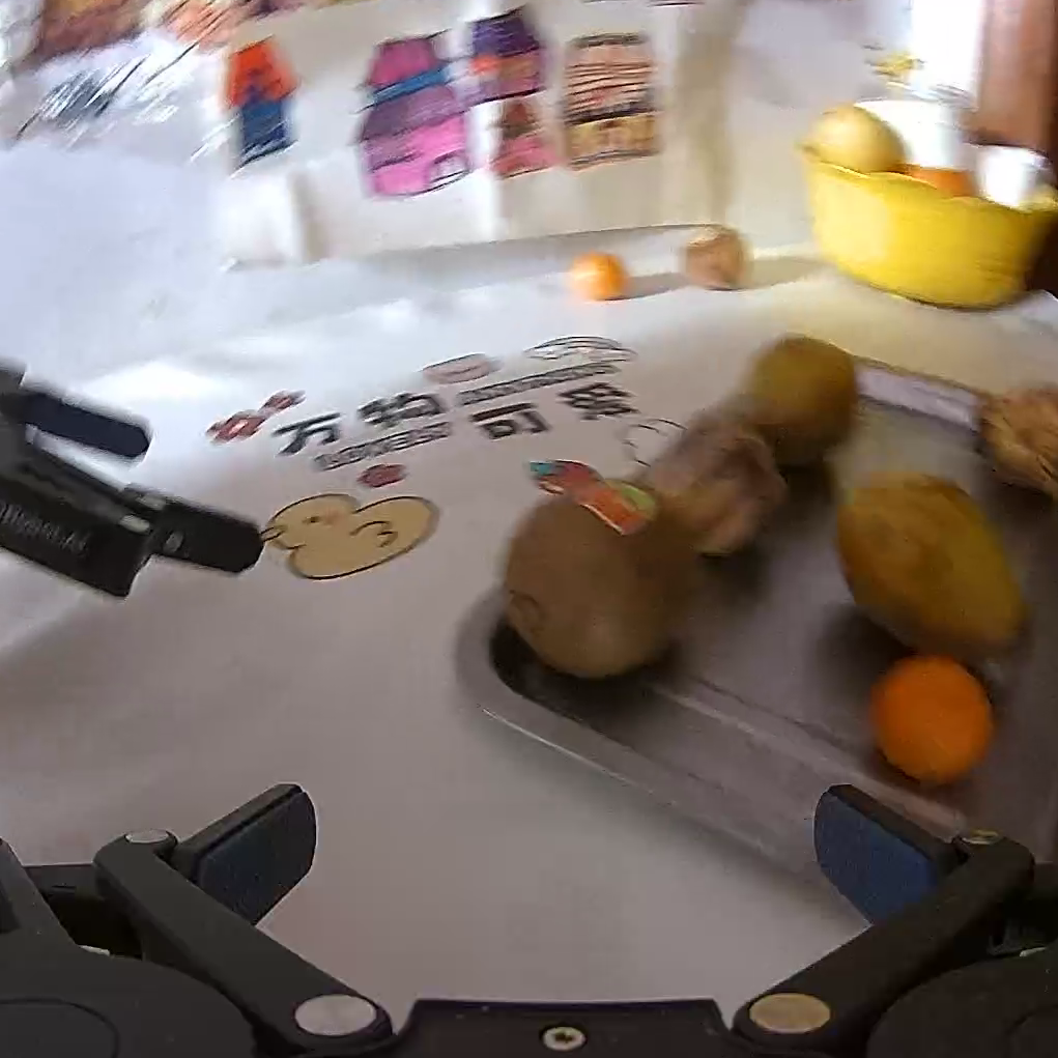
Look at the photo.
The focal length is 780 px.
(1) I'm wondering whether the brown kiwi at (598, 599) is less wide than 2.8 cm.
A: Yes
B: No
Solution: B
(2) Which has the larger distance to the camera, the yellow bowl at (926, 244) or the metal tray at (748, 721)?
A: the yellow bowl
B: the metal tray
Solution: A
